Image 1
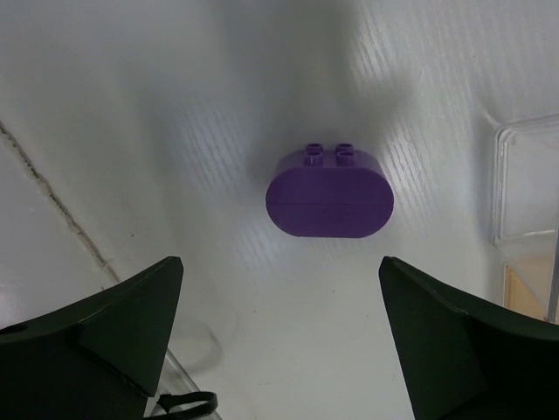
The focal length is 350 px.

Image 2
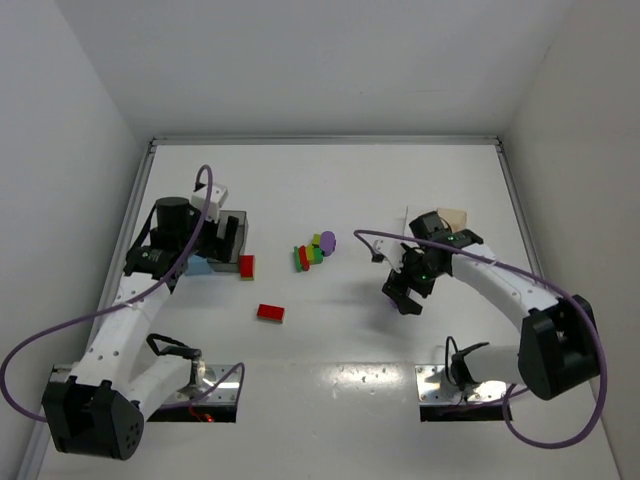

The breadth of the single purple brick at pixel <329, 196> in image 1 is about 2.3 inches.
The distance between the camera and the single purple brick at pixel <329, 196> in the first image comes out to 6.4 inches.
